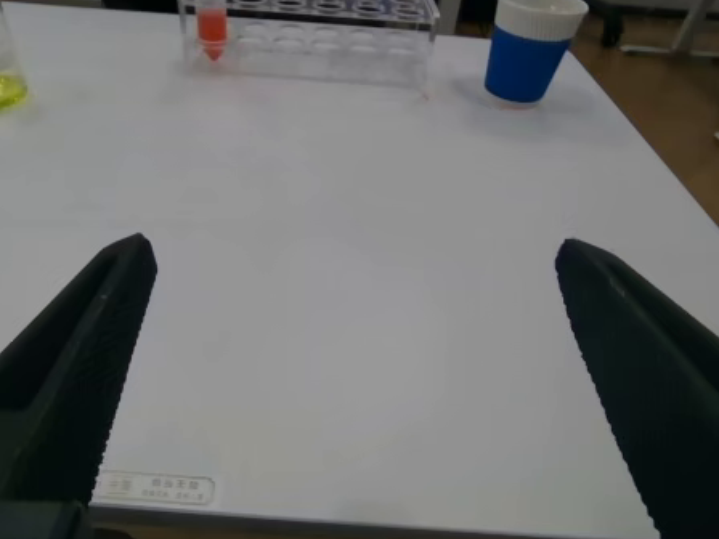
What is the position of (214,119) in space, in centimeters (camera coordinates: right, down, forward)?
(-12.6, -13.0, 44.3)

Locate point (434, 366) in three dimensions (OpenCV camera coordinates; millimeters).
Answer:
(39, 51, 279)

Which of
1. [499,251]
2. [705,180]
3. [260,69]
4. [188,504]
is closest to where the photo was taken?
[188,504]

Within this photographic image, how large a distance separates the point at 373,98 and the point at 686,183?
180.4 centimetres

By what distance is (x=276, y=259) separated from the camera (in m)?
0.32

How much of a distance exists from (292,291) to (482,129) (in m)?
0.27

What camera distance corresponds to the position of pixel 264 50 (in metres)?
0.53

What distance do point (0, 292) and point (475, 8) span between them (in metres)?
3.19

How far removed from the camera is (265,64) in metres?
0.52

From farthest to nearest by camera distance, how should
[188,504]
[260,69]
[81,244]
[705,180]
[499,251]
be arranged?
[705,180] > [260,69] > [499,251] > [81,244] > [188,504]

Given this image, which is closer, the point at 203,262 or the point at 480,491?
the point at 480,491

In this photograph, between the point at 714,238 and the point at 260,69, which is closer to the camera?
the point at 714,238

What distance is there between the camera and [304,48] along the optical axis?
540mm

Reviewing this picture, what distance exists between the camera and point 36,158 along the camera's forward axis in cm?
37.3

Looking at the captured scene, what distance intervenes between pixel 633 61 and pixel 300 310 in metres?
3.03

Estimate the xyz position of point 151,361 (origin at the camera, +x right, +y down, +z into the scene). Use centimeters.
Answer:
(-10.6, 4.7, 25.7)

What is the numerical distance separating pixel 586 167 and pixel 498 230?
132 mm

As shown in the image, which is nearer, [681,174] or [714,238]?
[714,238]

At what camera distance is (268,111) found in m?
0.46

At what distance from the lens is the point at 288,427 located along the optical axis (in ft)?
0.79

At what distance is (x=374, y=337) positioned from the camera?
0.946 feet

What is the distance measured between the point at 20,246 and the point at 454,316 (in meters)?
0.27

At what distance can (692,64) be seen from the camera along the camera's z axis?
9.178ft
